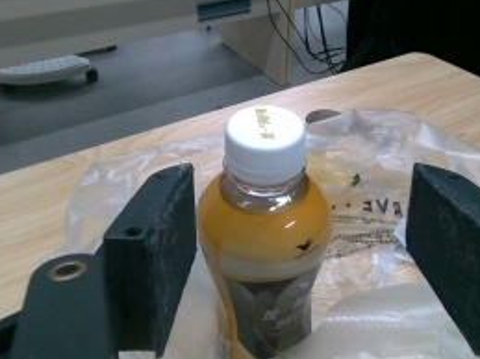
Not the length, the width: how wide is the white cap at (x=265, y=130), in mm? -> I'd put it at 29 millimeters.
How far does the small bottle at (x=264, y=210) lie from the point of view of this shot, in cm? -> Close to 15.3 centimeters.
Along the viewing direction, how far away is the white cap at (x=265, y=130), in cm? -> 14.6 centimeters, roughly.
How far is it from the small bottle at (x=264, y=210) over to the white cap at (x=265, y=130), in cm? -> ~3.0 centimeters
